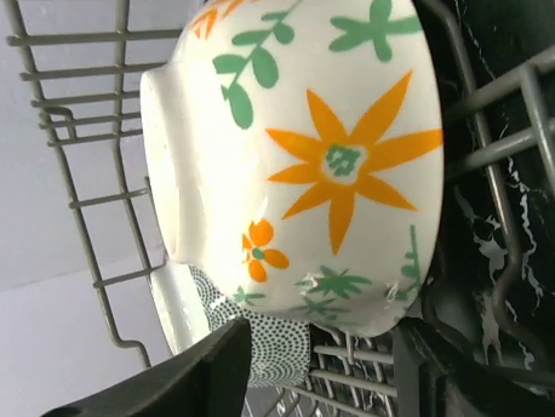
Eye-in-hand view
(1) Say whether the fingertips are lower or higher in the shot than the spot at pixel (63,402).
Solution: The fingertips are higher in the shot.
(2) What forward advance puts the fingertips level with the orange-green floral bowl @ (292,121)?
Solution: About 1.0cm, forward only.
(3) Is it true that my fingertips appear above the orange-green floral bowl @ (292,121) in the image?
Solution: No.
